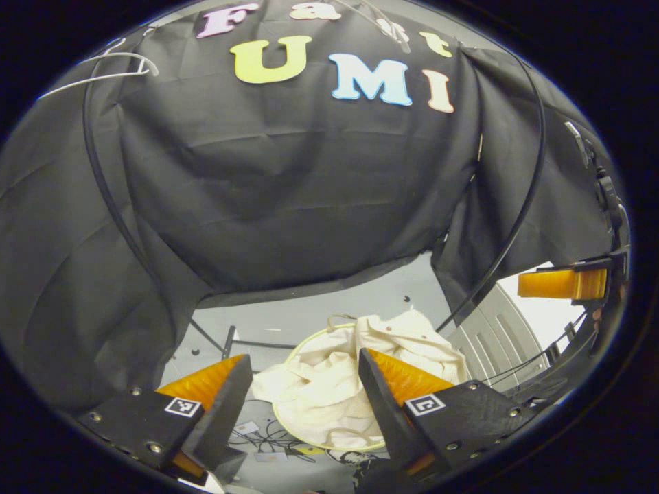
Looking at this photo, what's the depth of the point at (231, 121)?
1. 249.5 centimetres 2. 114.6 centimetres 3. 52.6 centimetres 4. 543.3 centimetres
3
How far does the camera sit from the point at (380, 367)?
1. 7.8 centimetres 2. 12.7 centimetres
2
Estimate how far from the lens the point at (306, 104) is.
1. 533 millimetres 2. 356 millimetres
1
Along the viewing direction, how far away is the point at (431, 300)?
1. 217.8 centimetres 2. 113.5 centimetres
2
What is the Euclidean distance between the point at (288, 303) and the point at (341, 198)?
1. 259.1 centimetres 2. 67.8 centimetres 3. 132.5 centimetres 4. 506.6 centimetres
2
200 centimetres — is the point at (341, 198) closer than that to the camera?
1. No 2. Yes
2
